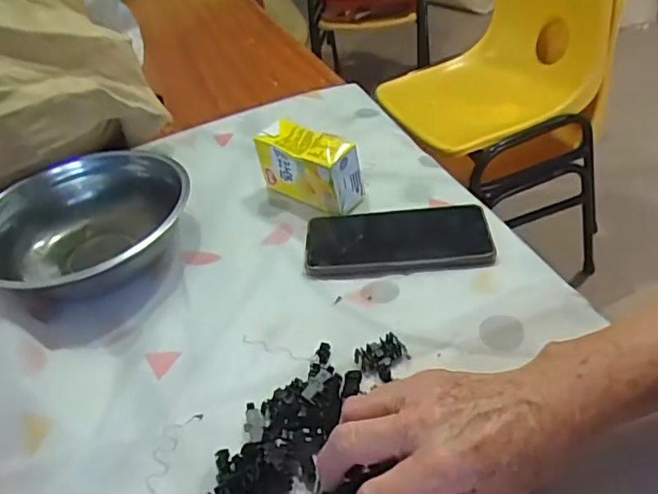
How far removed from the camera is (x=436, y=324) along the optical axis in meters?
0.44

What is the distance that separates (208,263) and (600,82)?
31.09 inches

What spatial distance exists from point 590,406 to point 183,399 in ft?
0.88

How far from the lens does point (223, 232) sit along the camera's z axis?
1.827 ft

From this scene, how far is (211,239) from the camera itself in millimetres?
547

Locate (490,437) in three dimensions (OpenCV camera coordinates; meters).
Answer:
(0.083, 0.098, 0.295)

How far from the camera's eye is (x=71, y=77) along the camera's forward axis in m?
0.62

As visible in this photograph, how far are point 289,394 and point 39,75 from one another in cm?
43.8

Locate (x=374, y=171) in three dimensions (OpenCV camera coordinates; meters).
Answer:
(0.049, -0.082, 0.621)

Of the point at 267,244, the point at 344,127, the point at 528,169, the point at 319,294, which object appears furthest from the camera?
the point at 528,169

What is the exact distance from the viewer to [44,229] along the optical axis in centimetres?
57.6

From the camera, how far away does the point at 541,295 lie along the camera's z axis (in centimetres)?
44.5

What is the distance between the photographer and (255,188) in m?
0.61

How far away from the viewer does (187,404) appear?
40.9 centimetres

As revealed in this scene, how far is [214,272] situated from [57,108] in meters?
0.26

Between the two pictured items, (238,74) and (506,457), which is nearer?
(506,457)

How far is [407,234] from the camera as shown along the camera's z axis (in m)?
0.53

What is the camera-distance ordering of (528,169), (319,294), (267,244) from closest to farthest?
(319,294), (267,244), (528,169)

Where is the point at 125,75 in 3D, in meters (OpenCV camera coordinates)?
(-0.231, -0.194, 0.650)

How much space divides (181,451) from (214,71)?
0.67 meters

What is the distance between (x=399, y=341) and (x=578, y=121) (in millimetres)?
751

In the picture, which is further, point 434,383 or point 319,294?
point 319,294

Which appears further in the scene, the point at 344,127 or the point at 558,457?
the point at 344,127
